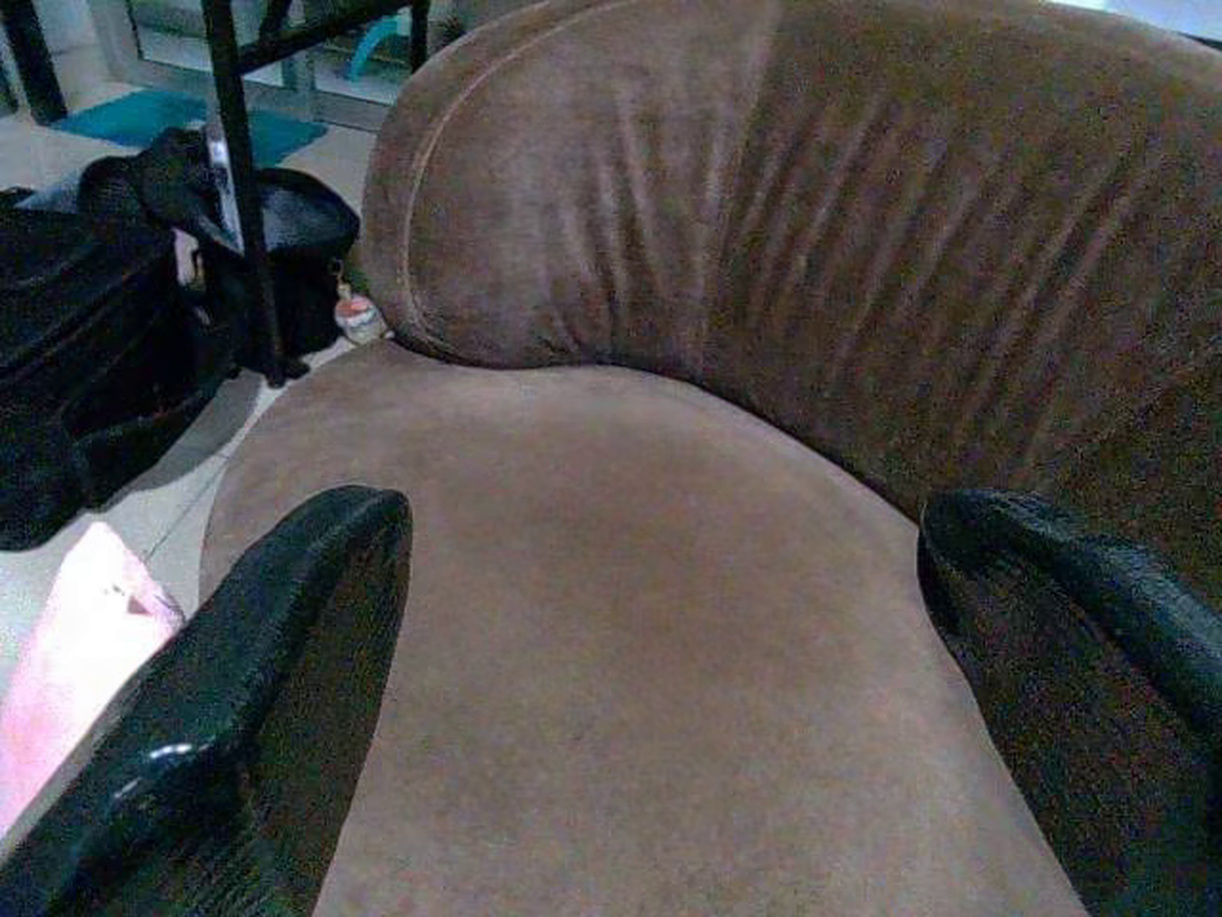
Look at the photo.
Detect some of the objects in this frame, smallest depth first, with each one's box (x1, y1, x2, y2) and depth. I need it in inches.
pink cloth: [0, 523, 183, 835]; 20.0 in
brown sofa chair: [202, 0, 1222, 917]; 28.1 in
black metal frame: [202, 0, 430, 388]; 35.5 in
black bag: [0, 210, 235, 550]; 37.7 in

